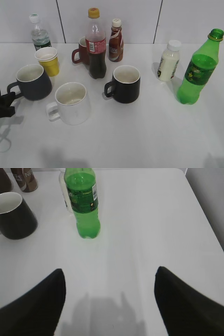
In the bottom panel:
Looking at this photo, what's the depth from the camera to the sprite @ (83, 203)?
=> 328 mm
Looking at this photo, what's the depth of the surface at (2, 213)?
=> 348 mm
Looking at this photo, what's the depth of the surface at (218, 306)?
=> 73 mm
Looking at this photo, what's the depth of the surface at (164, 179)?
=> 556 mm
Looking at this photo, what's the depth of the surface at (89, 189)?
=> 311 mm
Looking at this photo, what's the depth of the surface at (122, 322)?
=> 301 mm
